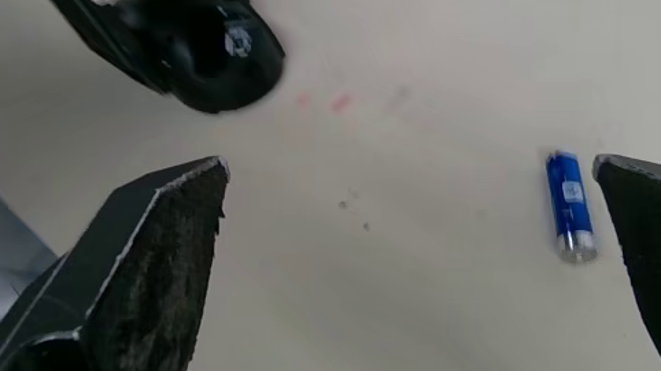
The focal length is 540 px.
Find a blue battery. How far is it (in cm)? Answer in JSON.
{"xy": [576, 245], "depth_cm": 19.8}
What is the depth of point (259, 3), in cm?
29.7
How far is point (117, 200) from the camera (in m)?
0.072
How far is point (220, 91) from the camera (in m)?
0.248
